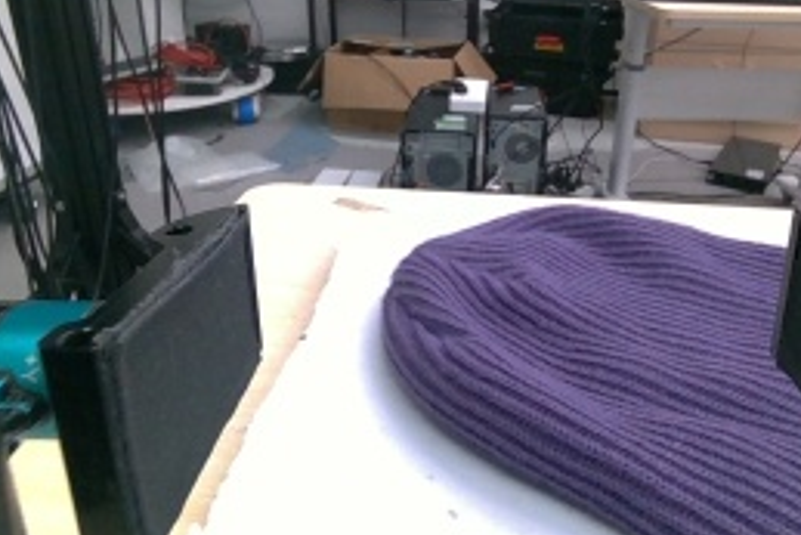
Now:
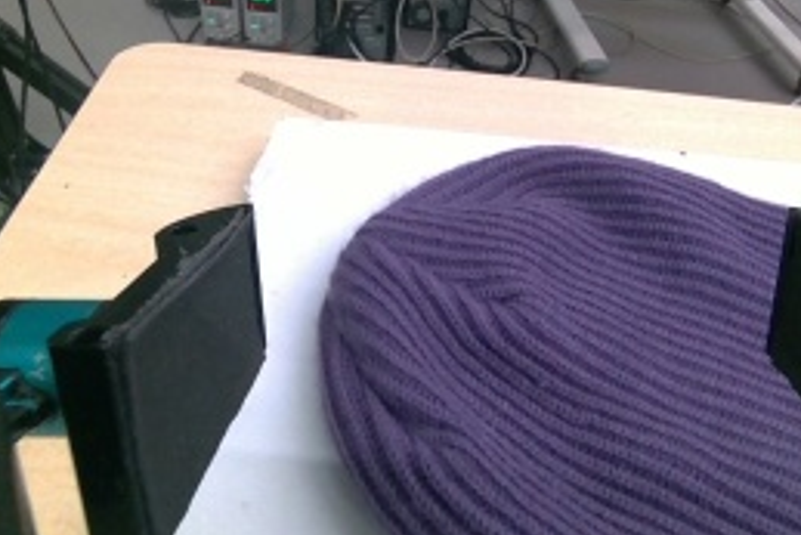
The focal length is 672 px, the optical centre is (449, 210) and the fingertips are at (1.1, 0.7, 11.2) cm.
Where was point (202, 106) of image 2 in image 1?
[305, 216]
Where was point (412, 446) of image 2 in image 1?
[442, 342]
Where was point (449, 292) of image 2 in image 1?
[475, 273]
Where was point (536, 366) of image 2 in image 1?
[537, 314]
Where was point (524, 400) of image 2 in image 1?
[526, 334]
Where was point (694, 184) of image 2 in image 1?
[671, 225]
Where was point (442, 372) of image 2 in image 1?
[465, 313]
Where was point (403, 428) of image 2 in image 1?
[436, 335]
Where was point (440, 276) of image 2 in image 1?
[469, 266]
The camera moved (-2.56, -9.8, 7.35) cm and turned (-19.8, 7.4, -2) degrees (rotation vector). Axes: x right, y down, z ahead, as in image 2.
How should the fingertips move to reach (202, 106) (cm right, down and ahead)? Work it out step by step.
In image 1: (305, 216)
Lens distortion: small
Without the rotation = (305, 216) rotated by (19.8, -7.4, 2) degrees = (202, -37)
Parallax in y = -37 - 106 = -143 px
Pixels from centre = -37 - 210 = -247 px
Depth = (focal length · move down - pixels from centre · move ahead) / parallax = (672 · (-9.8) - (-247) · 7.35) / (-143) = (-6585.6 - (-1815.45)) / (-143) = -4770.15 / (-143) = 33.4 cm
Right of the camera = (x - centre x) · depth / focal length = (202 - 449) · 33.4 / 672 = -12.3 cm
Down from the camera = (y - centre y) · depth / focal length = (106 - 210) · 33.4 / 672 = -5.2 cm
From the fingertips = (right, down, depth) - fingertips = (-12.3, -5.2, 33.4) - (1.1, 0.7, 11.2) = (-13.4, -5.9, 22.2) cm
Between the fingers? no
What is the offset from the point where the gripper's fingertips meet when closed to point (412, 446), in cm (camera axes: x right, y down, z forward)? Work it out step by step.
In image 1: (442, 342)
Lens distortion: small
Without the rotation = (442, 342) rotated by (19.8, -7.4, 2) degrees = (354, 105)
Parallax in y = 105 - 446 = -341 px
Pixels from centre = 105 - 210 = -105 px
Depth = (focal length · move down - pixels from centre · move ahead) / parallax = (672 · (-9.8) - (-105) · 7.35) / (-341) = (-6585.6 - (-771.75)) / (-341) = -5813.85 / (-341) = 17.0 cm
Right of the camera = (x - centre x) · depth / focal length = (412 - 449) · 17.0 / 672 = -0.9 cm
Down from the camera = (y - centre y) · depth / focal length = (446 - 210) · 17.0 / 672 = 6.0 cm
From the fingertips = (right, down, depth) - fingertips = (-0.9, 6.0, 17.0) - (1.1, 0.7, 11.2) = (-2.0, 5.3, 5.8) cm
Between the fingers? no
